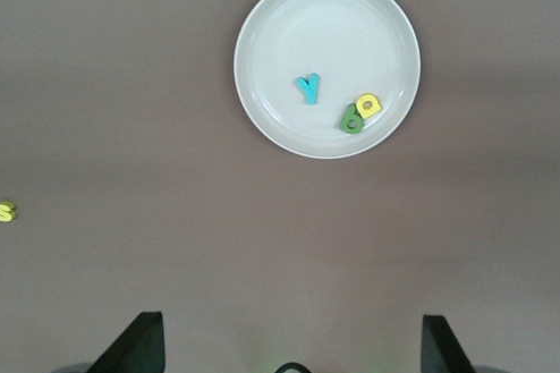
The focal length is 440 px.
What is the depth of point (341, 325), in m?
0.635
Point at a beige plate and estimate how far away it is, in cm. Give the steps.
Location: (288, 33)
Edges: (234, 66), (420, 66)
Size in pixels = 420 - 234 = 186 px
True size ~ 19.7 cm
Depth = focal length * true size / size in pixels = 440 * 19.7 / 186 = 46.6 cm
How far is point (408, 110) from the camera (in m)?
0.482
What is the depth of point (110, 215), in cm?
56.1
